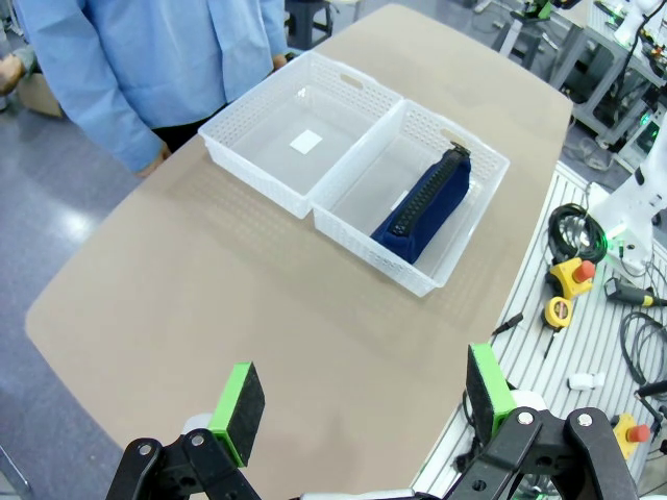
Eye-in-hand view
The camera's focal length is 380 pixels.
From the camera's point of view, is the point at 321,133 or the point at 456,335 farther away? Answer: The point at 321,133.
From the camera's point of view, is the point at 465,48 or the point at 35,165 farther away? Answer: The point at 35,165.
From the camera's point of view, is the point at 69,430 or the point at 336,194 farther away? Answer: The point at 69,430.
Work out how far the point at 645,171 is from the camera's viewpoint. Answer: Around 62.7cm.
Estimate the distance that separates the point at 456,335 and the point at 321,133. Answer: Around 41.4cm.
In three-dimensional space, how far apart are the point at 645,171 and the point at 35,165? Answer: Around 258.6cm.
